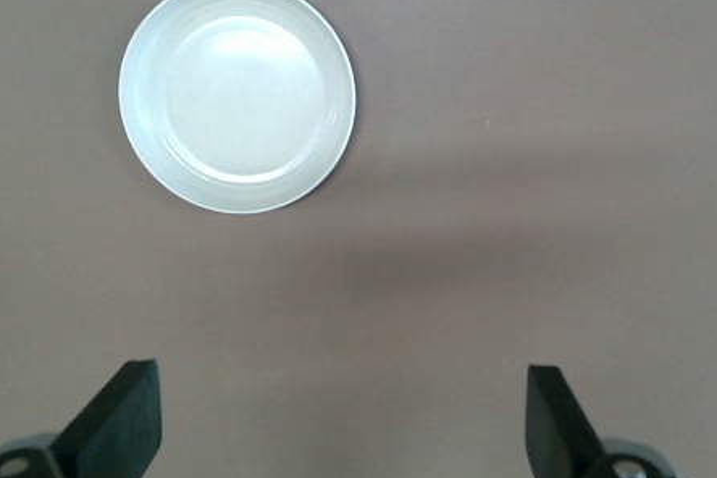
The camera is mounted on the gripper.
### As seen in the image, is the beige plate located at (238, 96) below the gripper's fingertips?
no

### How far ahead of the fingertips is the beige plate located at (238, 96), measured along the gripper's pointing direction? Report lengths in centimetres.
38.8

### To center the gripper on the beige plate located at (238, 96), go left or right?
left

